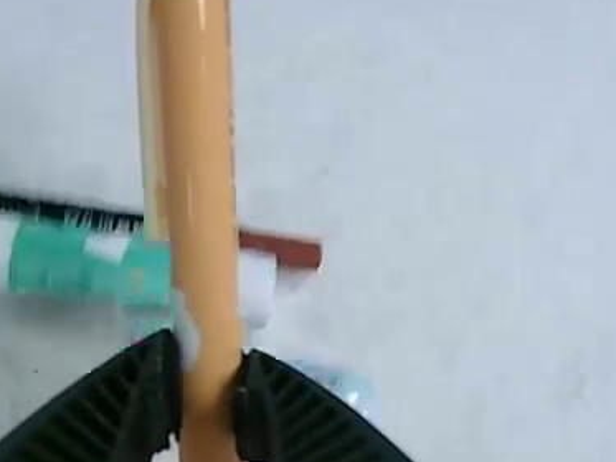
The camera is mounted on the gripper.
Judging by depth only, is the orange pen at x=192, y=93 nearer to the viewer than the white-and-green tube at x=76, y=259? Yes.
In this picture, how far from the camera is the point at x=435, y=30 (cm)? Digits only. 27.9
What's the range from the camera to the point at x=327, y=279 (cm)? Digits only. 22.3
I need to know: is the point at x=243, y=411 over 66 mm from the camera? Yes.
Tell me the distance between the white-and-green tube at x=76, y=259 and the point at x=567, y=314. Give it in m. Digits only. 0.147
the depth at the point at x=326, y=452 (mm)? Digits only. 102
